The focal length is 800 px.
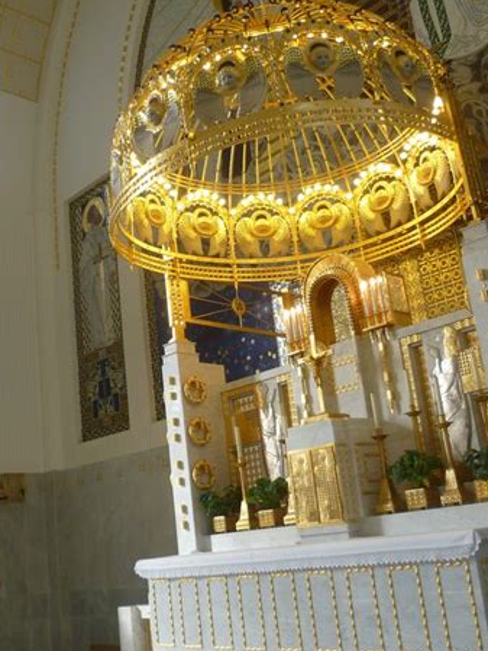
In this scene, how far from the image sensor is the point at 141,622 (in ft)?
30.3

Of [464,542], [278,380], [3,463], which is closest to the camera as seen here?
[464,542]

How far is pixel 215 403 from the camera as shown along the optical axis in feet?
28.8

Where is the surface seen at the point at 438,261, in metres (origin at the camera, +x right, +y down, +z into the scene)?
(2.05, -0.67, 8.55)

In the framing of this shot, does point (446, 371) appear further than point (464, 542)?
Yes

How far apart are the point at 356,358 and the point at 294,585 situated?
232 cm

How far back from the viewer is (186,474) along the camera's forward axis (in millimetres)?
8364

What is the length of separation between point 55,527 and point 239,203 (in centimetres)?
648

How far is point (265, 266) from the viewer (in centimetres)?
912

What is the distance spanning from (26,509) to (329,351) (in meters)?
6.81

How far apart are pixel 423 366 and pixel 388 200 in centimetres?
205

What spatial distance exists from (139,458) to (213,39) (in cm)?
650

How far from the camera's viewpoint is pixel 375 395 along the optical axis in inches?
299

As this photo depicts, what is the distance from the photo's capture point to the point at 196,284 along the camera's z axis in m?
11.3

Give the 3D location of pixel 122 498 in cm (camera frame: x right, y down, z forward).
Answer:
(-177, 251, 1167)

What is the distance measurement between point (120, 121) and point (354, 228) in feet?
9.25

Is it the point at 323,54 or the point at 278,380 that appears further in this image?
the point at 278,380

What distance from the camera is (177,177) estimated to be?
8687 millimetres

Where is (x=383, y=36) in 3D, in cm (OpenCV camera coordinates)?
(117, -244, 680)

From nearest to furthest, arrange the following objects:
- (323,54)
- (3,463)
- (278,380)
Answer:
1. (323,54)
2. (278,380)
3. (3,463)

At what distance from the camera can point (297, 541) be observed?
7.24 m

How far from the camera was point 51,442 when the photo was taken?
12.9 meters

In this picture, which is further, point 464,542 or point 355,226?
point 355,226
